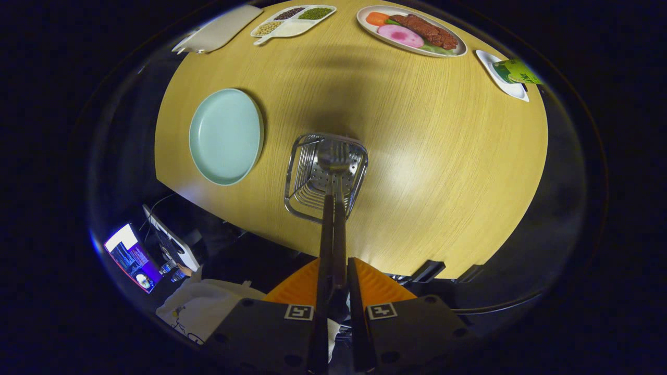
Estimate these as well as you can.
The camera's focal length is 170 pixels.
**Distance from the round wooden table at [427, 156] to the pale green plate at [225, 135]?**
Around 35.5 centimeters, point to point.

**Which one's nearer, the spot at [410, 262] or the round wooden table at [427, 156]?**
The round wooden table at [427, 156] is closest.

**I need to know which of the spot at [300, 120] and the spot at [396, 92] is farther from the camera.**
The more distant is the spot at [300, 120].

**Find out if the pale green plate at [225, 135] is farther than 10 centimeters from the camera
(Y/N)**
Y

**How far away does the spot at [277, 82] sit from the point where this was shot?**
The camera is 21.1 centimeters from the spot at [277, 82].

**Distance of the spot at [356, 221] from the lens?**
Close to 29.5 centimeters.

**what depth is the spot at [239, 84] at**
I'd estimate 21.4 centimeters.

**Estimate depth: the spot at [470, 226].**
About 26.3 centimeters from the camera.

